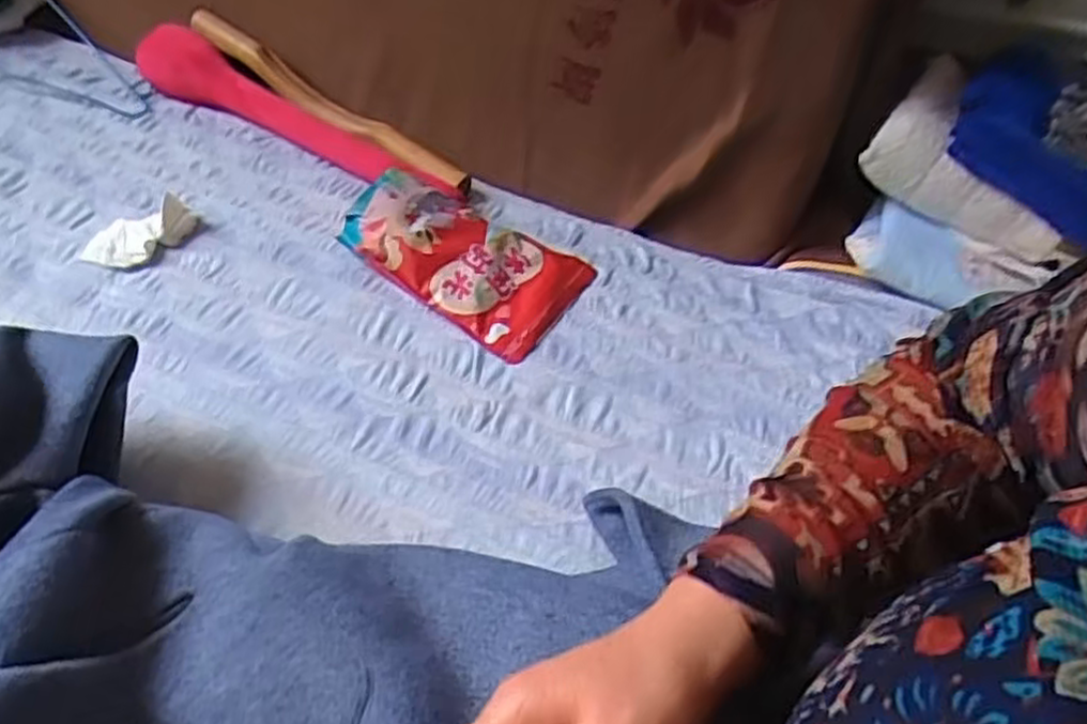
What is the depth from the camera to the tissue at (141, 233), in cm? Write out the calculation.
Edge pixels: (85, 262), (186, 203)
Actual size parallel to the image plane ~ 11.0 cm
Size in pixels = sqrt((186 - 85)**2 + (262 - 203)**2) = 117 px
Focal length ~ 820 px
Depth = focal length * actual size / size in pixels = 820 * 11.0 / 117 = 77.1 cm
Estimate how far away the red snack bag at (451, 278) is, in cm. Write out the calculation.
Edge pixels: (369, 186), (558, 320)
Actual size parallel to the image plane ~ 21.0 cm
Size in pixels = sqrt((558 - 369)**2 + (320 - 186)**2) = 232 px
Depth = focal length * actual size / size in pixels = 820 * 21.0 / 232 = 74.2 cm
